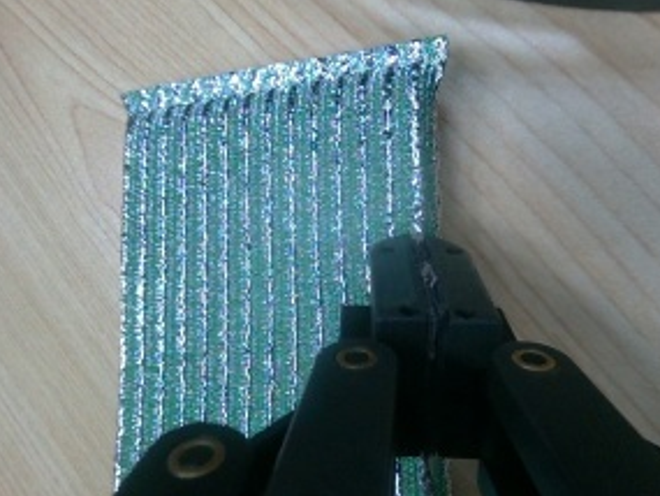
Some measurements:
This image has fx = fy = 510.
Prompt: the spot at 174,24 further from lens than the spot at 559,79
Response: yes

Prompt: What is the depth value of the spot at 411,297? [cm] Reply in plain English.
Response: It's about 8 centimeters away.

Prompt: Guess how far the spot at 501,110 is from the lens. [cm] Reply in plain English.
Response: 13 centimeters.

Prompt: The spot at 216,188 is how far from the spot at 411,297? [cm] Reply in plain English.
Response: About 7 centimeters.

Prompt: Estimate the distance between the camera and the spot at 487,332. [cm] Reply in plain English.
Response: Around 8 centimeters.

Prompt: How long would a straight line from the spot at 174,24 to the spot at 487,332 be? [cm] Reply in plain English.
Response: I'd say 14 centimeters.

